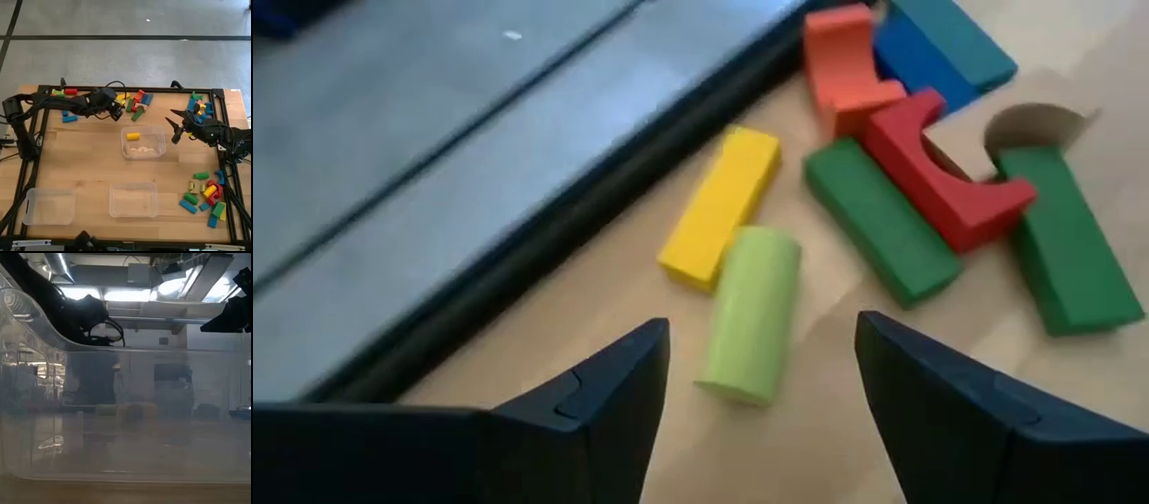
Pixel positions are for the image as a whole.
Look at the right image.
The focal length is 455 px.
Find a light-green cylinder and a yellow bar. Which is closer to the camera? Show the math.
Light-green cylinder: pixel (750, 315), depth ≈ 16.0 cm
Yellow bar: pixel (718, 204), depth ≈ 19.4 cm
Comparison: 16.0 < 19.4
Closer: light-green cylinder
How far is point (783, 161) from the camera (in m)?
0.216
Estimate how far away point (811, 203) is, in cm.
20.4
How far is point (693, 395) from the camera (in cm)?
17.7
